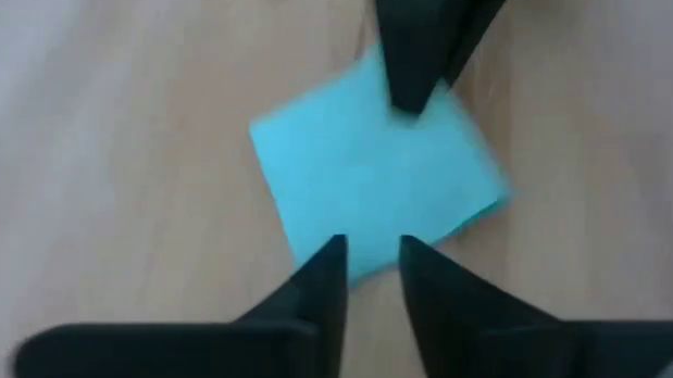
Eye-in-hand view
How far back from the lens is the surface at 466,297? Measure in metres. It's 0.066 m away.
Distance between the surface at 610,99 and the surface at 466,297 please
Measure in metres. Straight line: 0.131 m.
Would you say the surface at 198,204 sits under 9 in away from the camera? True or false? True.
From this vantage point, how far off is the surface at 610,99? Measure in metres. It's 0.142 m away.
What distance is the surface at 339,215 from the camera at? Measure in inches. The surface at 339,215 sits about 5.1 in away.
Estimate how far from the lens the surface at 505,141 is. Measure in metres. I'd say 0.141 m.
